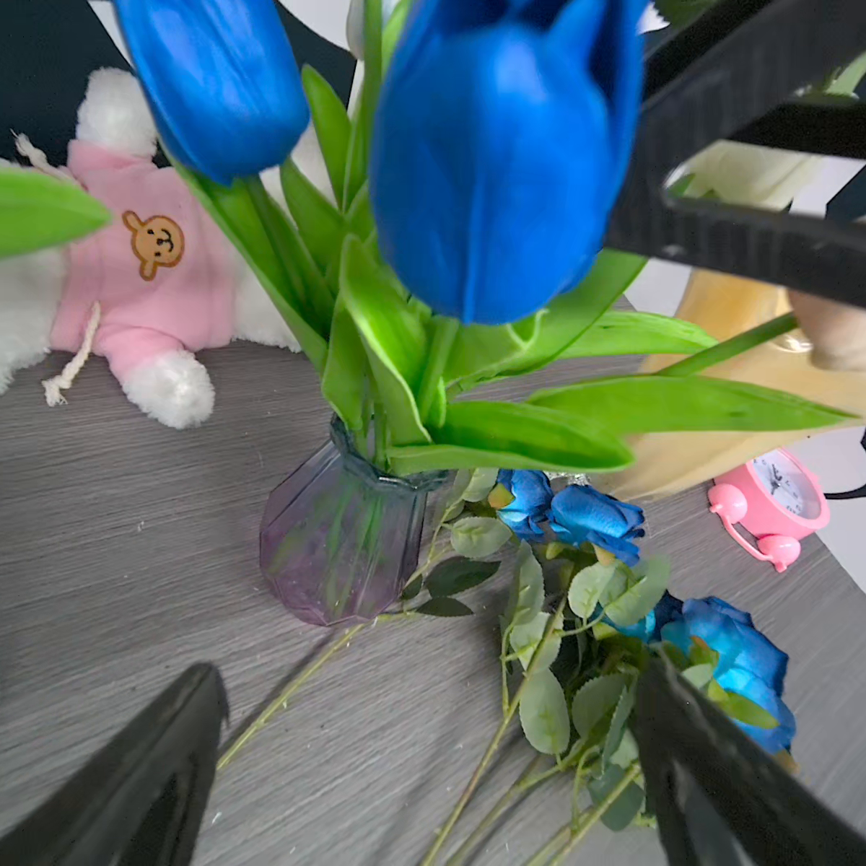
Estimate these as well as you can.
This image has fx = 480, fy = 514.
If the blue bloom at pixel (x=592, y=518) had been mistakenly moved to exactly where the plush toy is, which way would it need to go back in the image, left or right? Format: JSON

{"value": "right"}

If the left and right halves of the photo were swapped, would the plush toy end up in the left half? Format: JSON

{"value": "no"}

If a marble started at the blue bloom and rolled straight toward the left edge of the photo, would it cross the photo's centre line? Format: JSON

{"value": "yes"}

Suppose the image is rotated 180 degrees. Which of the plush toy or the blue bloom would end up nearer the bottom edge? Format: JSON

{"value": "the plush toy"}

